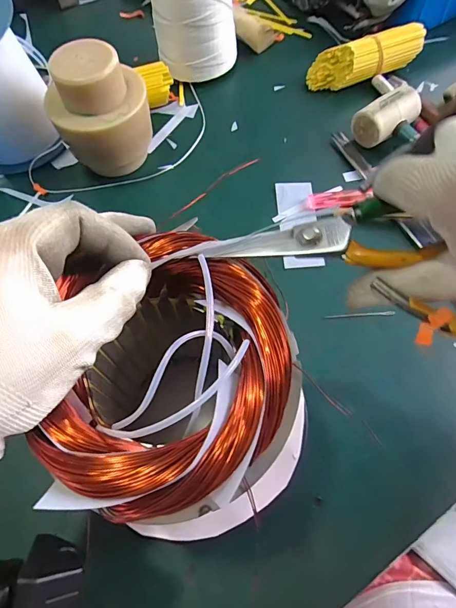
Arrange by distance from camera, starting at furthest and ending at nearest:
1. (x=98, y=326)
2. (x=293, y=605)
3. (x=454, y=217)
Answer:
(x=293, y=605), (x=98, y=326), (x=454, y=217)

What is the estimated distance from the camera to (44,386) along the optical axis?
162 mm

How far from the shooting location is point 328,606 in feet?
0.976

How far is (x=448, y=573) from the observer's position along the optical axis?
40.2cm

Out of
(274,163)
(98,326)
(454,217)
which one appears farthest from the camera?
(274,163)

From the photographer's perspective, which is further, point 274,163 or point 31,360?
point 274,163

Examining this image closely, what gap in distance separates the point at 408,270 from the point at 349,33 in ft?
2.036

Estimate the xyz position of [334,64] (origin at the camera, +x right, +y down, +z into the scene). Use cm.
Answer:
(14.7, -33.1, 53.4)

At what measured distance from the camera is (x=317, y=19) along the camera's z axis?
632 millimetres

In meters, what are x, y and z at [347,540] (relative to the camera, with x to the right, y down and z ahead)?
(0.099, 0.194, 0.317)

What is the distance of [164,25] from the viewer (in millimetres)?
514

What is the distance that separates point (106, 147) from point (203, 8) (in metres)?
0.225

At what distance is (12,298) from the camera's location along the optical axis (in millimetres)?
155

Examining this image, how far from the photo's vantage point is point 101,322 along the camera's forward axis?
173 mm

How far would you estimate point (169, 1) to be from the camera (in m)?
0.479

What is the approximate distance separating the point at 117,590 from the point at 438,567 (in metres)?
0.330

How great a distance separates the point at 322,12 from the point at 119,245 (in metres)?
0.659

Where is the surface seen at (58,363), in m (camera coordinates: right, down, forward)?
(-0.071, 0.025, 0.161)

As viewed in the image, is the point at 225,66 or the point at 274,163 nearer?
the point at 274,163

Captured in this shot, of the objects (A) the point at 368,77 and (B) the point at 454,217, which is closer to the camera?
(B) the point at 454,217

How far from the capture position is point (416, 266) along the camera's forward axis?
0.180 meters

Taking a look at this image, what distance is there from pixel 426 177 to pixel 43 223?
0.526 ft

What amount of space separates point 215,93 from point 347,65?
18.5cm
